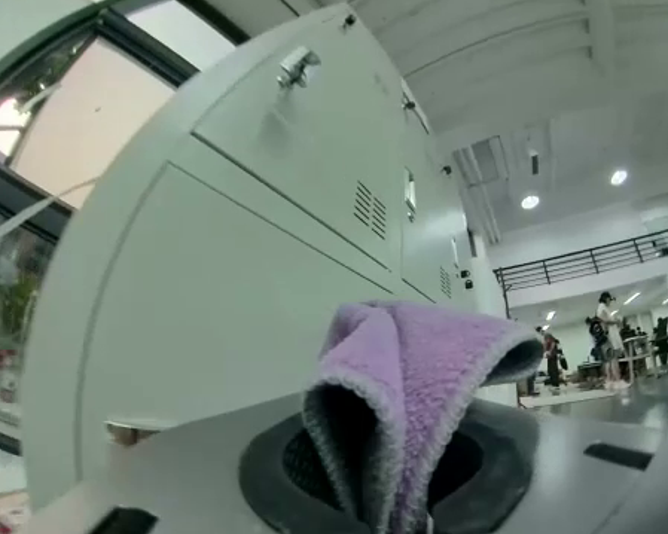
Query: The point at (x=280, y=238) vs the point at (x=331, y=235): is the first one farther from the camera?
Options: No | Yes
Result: No
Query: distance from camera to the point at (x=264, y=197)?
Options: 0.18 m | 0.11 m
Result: 0.18 m
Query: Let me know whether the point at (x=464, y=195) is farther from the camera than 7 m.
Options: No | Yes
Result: No
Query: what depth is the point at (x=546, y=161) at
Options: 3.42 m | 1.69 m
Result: 3.42 m
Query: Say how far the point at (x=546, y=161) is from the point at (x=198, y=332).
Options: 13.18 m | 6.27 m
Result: 6.27 m
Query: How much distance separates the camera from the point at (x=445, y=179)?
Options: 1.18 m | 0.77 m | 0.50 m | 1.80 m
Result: 0.77 m
